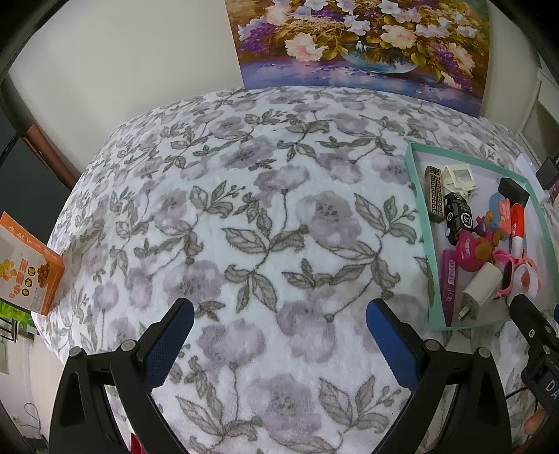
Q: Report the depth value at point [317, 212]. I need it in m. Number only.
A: 0.23
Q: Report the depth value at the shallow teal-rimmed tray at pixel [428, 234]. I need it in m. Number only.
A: 0.18
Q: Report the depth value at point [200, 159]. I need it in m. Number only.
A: 0.31
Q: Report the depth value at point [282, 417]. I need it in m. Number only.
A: 0.14
